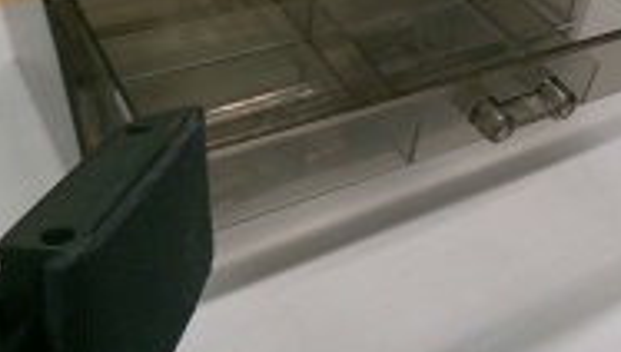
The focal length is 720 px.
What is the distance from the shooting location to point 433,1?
264 millimetres

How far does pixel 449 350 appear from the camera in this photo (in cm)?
24.7

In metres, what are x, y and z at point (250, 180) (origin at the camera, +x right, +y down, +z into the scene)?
(-0.014, 0.001, 0.184)

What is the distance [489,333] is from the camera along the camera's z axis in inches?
9.92

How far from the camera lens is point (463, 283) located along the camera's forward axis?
0.877 ft

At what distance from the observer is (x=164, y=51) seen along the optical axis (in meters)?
0.230

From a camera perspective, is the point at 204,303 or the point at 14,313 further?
the point at 204,303

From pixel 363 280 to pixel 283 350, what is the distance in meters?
0.041

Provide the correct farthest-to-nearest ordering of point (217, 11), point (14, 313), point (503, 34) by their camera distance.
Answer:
point (503, 34), point (217, 11), point (14, 313)

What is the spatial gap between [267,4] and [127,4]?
4.4 cm

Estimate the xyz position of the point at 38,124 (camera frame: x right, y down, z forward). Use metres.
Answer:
(-0.113, -0.022, 0.321)

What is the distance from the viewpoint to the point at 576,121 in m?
0.340

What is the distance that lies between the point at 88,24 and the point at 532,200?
0.618 feet

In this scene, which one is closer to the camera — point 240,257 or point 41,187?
point 240,257

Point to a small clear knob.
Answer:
(523, 104)

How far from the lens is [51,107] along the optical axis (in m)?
0.276

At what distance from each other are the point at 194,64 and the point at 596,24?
0.169 meters

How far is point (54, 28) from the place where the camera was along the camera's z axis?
210mm
